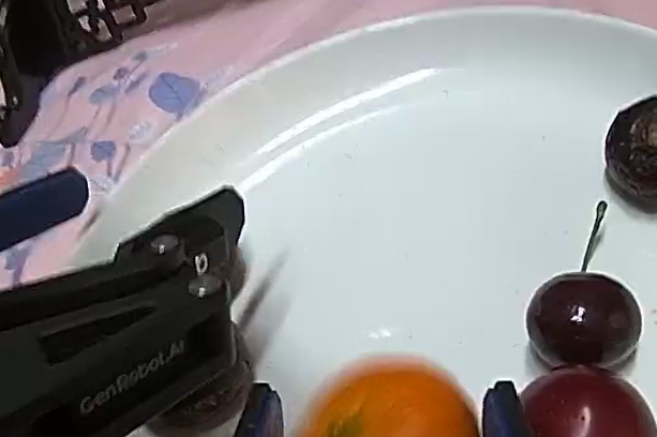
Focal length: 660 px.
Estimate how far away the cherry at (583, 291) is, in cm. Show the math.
Real size ≈ 2.5 cm
Edge pixels: (526, 310), (618, 280)
Size in the image = √((618 − 526)² + (310 − 280)²) = 97 px
Distance from the camera = focal length × real size / size in the image = 660 × 2.5 / 97 = 17.0 cm
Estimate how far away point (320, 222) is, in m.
0.247
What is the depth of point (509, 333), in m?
0.193
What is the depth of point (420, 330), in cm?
20.2
